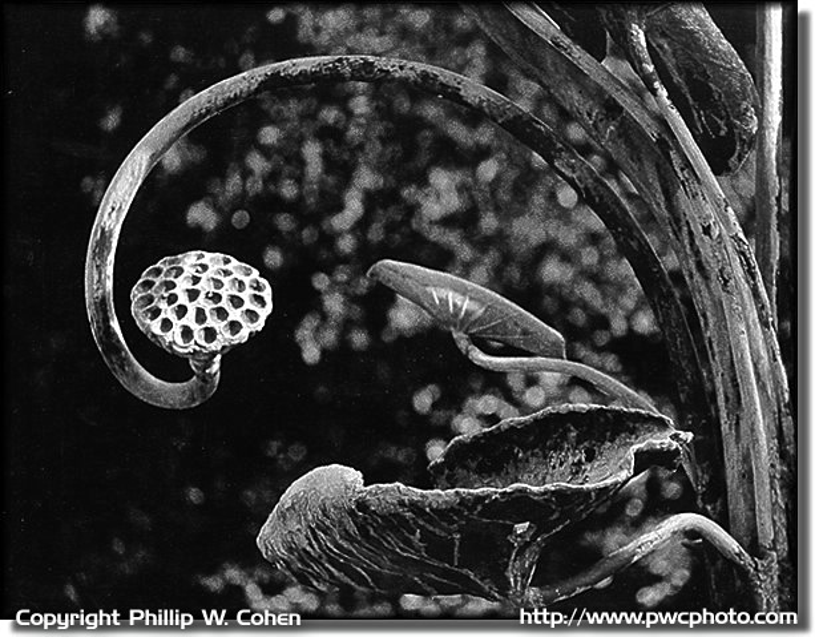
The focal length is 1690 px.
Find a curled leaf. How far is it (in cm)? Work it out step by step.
Pixel: (454, 517)
Endpoints: (270, 561), (677, 458)
Apparent span = sqrt((677 - 270)^2 + (561 - 458)^2) = 420 px
Physical span ≈ 29.4 cm
Distance from the camera = focal length * physical span / apparent span = 1690 * 29.4 / 420 = 118.3 cm
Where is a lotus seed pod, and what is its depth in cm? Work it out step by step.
Pixel: (200, 305)
Endpoints: (130, 306), (270, 302)
Apparent span = sqrt((270 - 130)^2 + (306 - 302)^2) = 140 px
Physical span ≈ 10.1 cm
Distance from the camera = focal length * physical span / apparent span = 1690 * 10.1 / 140 = 121.9 cm
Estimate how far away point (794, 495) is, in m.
1.297
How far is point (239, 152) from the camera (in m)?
1.317
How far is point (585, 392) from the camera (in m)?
1.308
